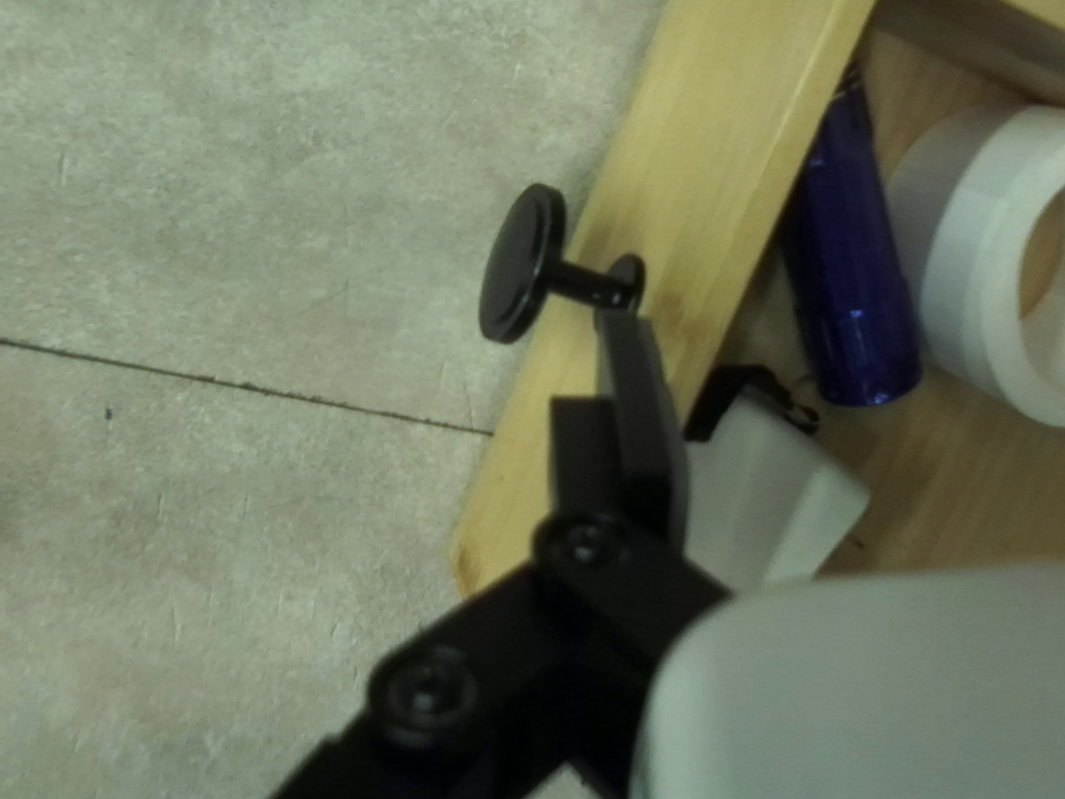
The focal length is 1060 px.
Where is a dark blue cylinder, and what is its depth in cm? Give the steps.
Location: (834, 236)
Endpoints: (783, 254), (890, 230)
Size in pixels = √((890 - 783)² + (254 - 230)²) = 110 px
Real size ≈ 2.2 cm
Depth = focal length × real size / size in pixels = 1060 × 2.2 / 110 = 21.2 cm
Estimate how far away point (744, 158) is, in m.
0.171
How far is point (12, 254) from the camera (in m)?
0.209
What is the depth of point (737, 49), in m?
0.186
